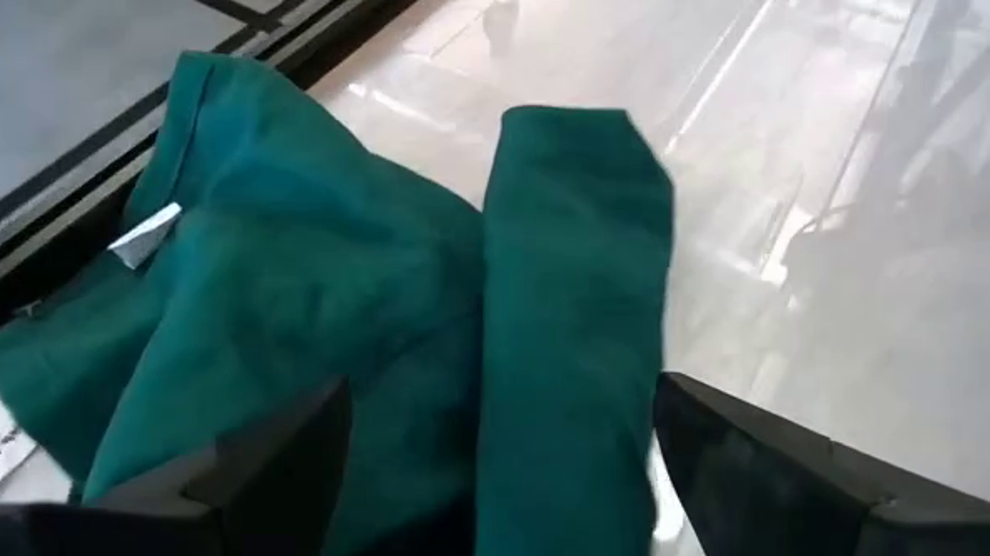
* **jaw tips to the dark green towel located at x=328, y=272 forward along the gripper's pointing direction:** 37 mm
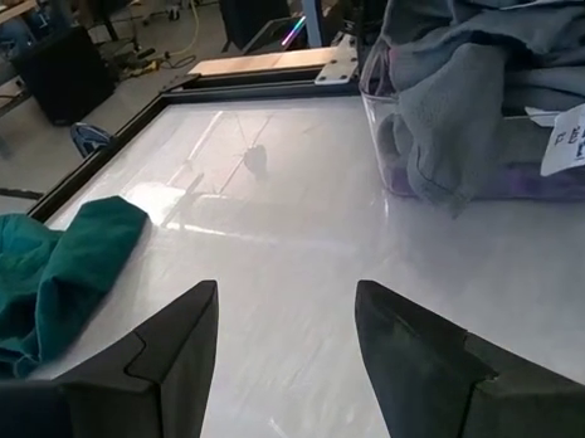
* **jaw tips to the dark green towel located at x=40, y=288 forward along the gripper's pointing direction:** 204 mm
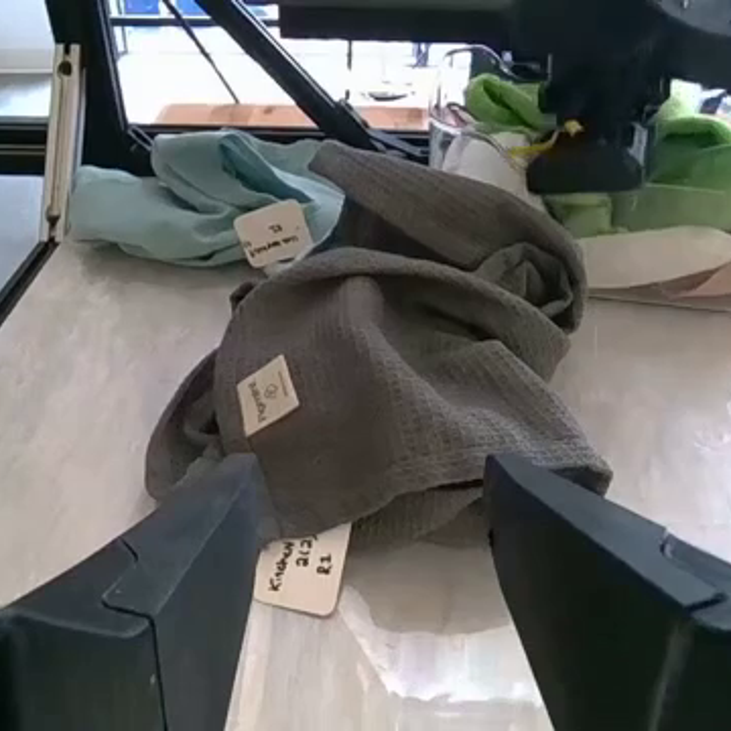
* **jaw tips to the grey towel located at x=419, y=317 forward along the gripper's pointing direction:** 190 mm
